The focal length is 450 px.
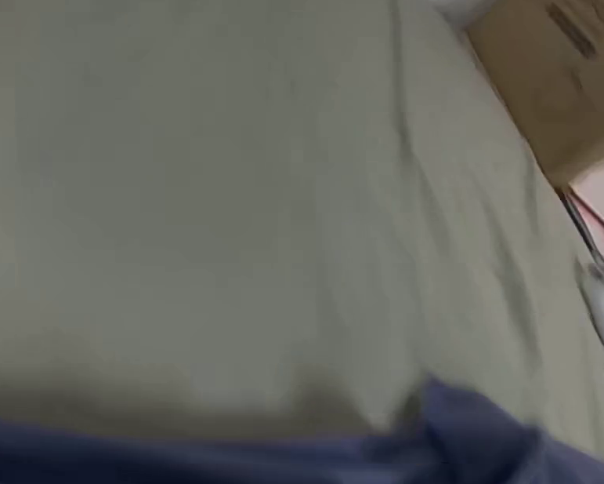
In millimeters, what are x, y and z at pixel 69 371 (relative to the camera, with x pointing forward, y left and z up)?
(143, 84, -40)

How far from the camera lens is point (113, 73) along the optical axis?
0.786 feet

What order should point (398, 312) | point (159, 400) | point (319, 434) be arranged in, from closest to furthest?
point (159, 400), point (319, 434), point (398, 312)

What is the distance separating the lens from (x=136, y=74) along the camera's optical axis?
0.249 metres

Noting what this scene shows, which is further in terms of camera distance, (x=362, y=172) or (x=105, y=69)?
(x=362, y=172)

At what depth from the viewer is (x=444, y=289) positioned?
0.981 feet

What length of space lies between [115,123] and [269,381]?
0.150 meters

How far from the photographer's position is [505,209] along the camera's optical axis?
46.6cm

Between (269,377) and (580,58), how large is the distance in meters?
0.877

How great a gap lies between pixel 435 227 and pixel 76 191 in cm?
25.6

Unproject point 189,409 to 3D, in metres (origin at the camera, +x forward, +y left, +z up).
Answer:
(0.159, 0.045, -0.060)

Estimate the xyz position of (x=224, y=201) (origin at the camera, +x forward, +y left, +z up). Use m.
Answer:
(0.232, 0.040, 0.021)

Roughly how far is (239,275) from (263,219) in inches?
1.63

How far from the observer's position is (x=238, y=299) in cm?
20.1

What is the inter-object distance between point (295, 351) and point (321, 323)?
0.025 metres

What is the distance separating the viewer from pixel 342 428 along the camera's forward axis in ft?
0.617

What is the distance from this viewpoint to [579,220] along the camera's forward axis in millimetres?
676

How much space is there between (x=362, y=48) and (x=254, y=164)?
294mm

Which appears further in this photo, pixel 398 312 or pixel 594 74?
pixel 594 74

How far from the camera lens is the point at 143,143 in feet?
0.735

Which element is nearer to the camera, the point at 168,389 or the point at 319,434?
the point at 168,389

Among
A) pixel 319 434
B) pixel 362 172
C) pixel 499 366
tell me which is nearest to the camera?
pixel 319 434

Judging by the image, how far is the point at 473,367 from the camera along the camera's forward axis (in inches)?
10.50
